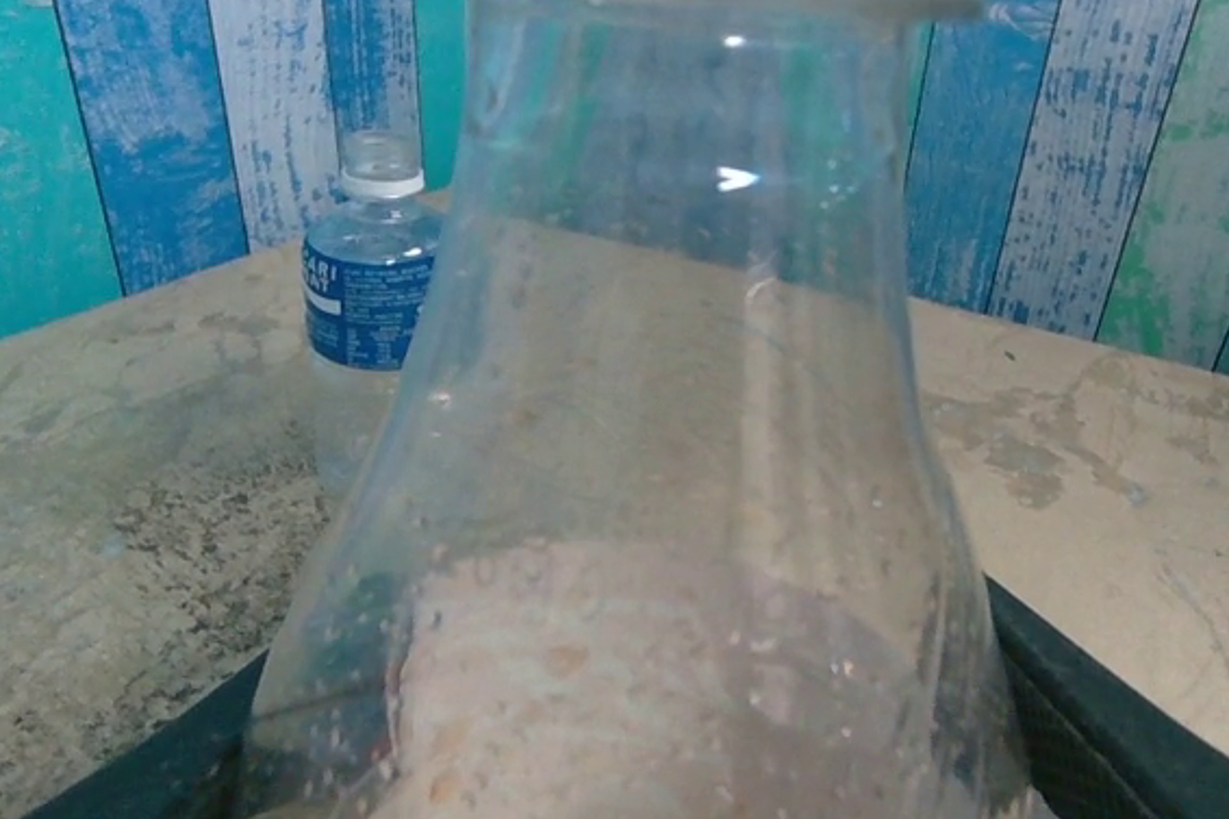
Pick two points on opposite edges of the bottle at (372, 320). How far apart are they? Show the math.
Real size ≈ 4.2 cm
Edges: (306, 299), (410, 332)
Size in pixels = √((410 - 306)² + (332 - 299)²) = 109 px
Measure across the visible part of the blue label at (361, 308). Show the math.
Real size ≈ 4.4 cm
Edges: (307, 304), (417, 314)
Size in pixels = √((417 - 307)² + (314 - 304)²) = 110 px
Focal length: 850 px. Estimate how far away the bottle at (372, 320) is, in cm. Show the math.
Depth = focal length × real size / size in pixels = 850 × 4.2 / 109 = 32.8 cm
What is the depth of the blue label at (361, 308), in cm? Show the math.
Depth = focal length × real size / size in pixels = 850 × 4.4 / 110 = 34.0 cm
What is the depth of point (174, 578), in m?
0.323
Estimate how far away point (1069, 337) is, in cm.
58.6
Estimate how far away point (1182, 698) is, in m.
0.307
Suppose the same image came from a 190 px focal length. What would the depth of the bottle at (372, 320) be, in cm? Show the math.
Depth = focal length × real size / size in pixels = 190 × 4.2 / 109 = 7.3 cm
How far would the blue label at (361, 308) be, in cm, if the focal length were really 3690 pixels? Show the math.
Depth = focal length × real size / size in pixels = 3690 × 4.4 / 110 = 147.6 cm
